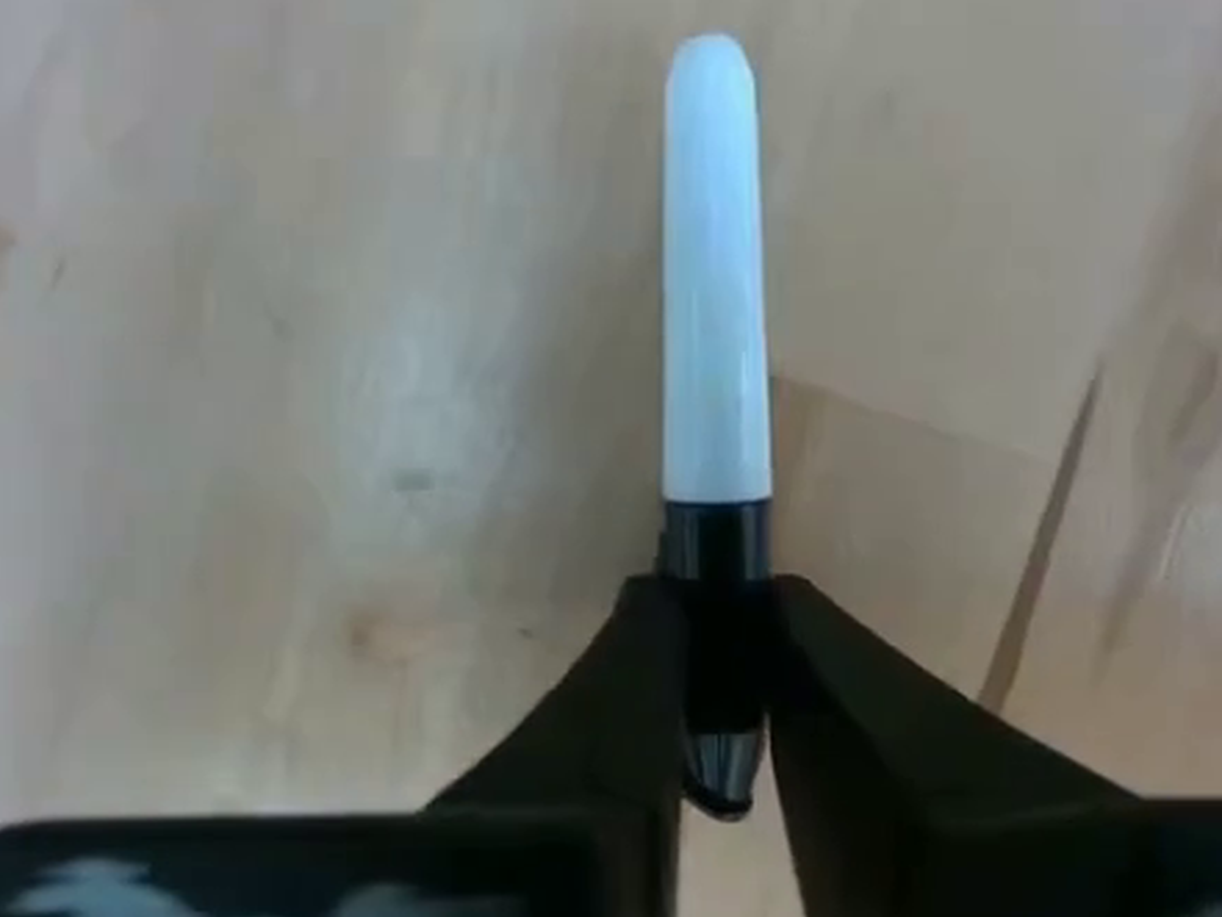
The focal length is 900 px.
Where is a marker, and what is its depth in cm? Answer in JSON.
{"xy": [716, 331], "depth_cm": 10.3}
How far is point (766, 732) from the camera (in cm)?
10.3
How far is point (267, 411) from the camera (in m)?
0.105
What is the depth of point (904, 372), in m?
0.110
